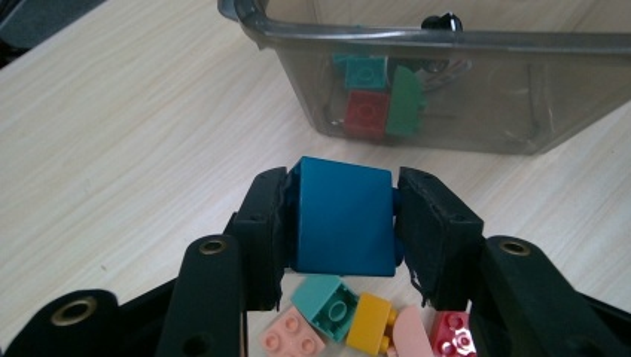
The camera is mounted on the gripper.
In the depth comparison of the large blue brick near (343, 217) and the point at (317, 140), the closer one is the large blue brick near (343, 217).
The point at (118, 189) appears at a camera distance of 286 mm.
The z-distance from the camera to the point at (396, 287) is 224 mm.
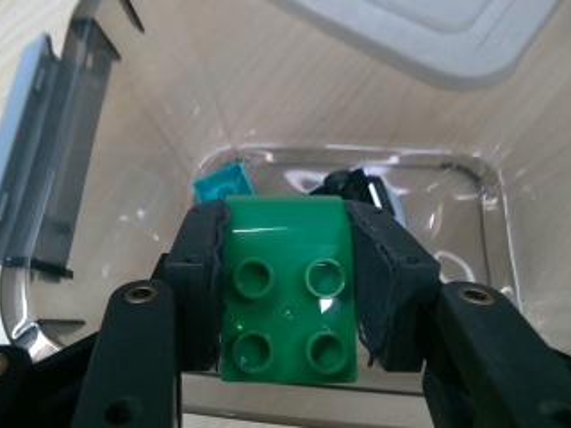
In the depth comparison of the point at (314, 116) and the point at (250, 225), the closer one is the point at (250, 225).
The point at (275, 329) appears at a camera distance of 92 mm.
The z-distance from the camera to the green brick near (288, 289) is 94 mm.
